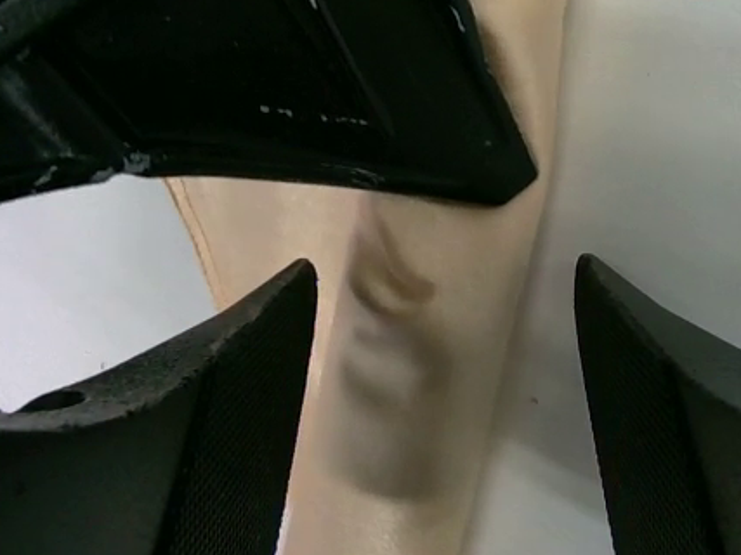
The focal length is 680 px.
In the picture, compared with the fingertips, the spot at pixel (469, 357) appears lower.
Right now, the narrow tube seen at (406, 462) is 1.8in from the gripper tips.
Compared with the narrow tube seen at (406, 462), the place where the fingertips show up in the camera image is higher.
